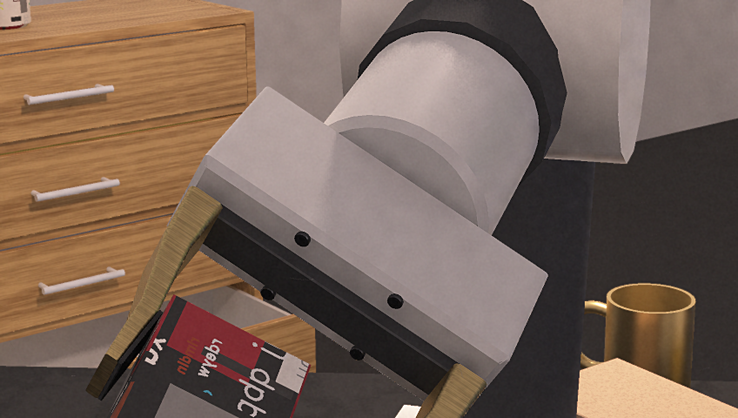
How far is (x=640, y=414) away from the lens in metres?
0.989

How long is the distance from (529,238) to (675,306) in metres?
0.465

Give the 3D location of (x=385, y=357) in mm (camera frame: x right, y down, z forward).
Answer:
(5, 46, 449)

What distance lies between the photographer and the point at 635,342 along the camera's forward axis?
1123 millimetres

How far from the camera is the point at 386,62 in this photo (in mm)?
514

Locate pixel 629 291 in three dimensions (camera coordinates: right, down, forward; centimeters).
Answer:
(21.0, 6.6, 117.4)

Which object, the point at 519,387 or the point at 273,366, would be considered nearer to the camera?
the point at 273,366

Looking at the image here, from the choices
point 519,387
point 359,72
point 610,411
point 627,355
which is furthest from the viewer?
point 627,355

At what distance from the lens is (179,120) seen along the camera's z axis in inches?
93.49

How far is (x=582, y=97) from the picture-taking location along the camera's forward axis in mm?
549

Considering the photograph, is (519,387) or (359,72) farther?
(519,387)

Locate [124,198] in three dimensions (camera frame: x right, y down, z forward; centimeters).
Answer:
(-39.0, -1.6, 233.0)

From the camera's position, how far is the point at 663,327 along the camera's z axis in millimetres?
1115

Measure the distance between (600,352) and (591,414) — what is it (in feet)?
6.655

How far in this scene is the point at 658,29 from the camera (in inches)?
182.13

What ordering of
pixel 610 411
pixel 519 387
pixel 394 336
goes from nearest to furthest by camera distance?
pixel 394 336
pixel 519 387
pixel 610 411

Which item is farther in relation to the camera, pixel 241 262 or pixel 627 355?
pixel 627 355

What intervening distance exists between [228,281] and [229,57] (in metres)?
0.392

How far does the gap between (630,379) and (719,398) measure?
15.9 centimetres

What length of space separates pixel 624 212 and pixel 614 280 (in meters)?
0.557

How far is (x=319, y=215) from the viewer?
17.59 inches

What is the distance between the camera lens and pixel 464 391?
43.4cm

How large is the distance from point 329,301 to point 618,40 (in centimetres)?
16.6
